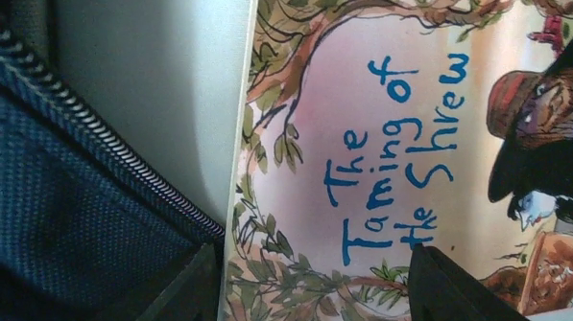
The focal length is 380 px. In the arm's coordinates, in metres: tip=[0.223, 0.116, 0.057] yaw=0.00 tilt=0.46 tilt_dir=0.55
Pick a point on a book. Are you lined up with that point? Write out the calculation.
Book: at (384, 142)
Going straight down, the gripper lands at: (300, 249)
Gap right in the picture ≈ 0.025 m
Gap up in the picture ≈ 0.028 m
Picture right, in the arm's axes = (cos(yaw), sin(yaw)) = (cos(0.00), sin(0.00)) = (1.000, 0.000)
Picture up, in the arm's axes = (-sin(yaw), cos(yaw)) = (0.000, 1.000)
Move = gap right × picture right + gap up × picture up = 0.025 × (1.000, 0.000) + 0.028 × (0.000, 1.000) = (0.025, 0.028) m
Goal = tip + move = (0.223, 0.116) + (0.025, 0.028) = (0.248, 0.144) m
Distance to move = √(0.025² + 0.028²) = 0.038 m
Lined up (within 0.02 m)? 0.038 ≥ 0.02, so no
